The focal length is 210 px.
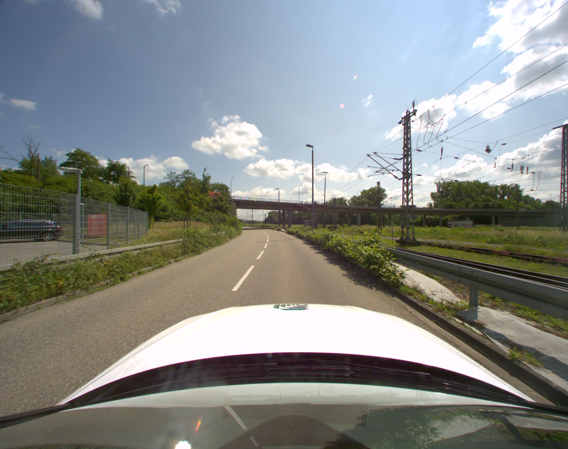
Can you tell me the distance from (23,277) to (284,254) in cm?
813

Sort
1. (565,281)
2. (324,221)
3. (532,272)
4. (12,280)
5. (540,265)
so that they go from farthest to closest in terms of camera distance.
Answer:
1. (324,221)
2. (540,265)
3. (532,272)
4. (565,281)
5. (12,280)

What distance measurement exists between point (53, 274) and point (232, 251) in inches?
306

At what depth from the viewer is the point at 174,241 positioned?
998 centimetres

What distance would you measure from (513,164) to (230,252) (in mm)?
30443

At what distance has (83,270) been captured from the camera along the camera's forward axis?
5169 mm

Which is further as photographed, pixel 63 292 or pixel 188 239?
pixel 188 239

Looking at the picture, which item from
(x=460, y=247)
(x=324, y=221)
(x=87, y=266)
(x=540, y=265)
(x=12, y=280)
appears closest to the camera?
(x=12, y=280)

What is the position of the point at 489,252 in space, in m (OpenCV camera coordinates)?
(12.40, 1.75, 13.08)

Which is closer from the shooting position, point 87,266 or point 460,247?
point 87,266

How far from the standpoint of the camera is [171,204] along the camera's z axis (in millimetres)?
39034

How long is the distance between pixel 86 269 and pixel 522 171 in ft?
119

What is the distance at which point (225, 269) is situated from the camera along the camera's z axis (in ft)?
23.9

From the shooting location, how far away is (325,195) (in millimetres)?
44087

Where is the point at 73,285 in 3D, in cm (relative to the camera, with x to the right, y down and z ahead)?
(-483, 138, 478)

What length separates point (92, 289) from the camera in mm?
5008

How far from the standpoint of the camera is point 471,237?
22368mm

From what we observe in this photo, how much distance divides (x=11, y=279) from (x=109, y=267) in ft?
6.50

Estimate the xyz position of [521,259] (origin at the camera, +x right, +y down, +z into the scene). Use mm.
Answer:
(11833, 1818, 10780)

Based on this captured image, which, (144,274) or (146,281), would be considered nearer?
(146,281)

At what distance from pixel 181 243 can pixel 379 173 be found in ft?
51.5

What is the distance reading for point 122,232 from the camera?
10493 millimetres

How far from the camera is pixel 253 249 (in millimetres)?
12952
